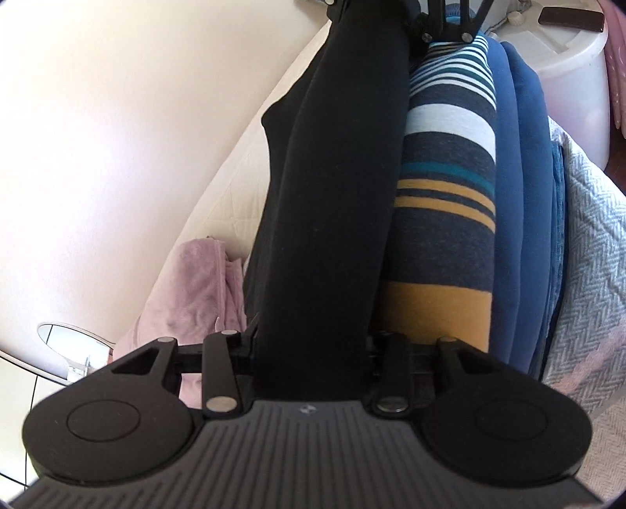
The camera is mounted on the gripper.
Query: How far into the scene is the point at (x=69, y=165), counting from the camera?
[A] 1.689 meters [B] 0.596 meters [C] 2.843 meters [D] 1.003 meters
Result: B
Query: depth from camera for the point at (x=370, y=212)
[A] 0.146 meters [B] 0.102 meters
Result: B
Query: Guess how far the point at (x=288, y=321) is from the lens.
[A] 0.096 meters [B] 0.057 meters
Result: A
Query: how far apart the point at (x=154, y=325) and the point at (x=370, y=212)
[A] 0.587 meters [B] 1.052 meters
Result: A
